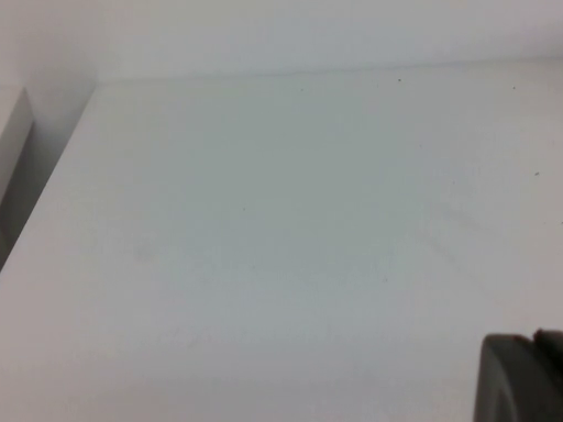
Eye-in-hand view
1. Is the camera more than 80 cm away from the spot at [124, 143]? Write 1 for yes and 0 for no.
0
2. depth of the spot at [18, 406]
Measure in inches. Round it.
I'd say 13 in.
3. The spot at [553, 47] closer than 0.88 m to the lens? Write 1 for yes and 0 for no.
1
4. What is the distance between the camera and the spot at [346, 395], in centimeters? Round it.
Looks like 33 cm.
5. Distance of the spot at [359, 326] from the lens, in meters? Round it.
0.36 m from the camera.
